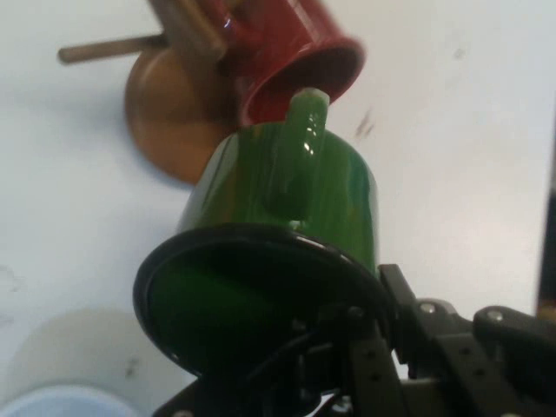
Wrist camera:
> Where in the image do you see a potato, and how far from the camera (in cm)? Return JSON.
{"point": null, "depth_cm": null}
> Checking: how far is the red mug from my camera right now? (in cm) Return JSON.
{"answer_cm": 31.4}
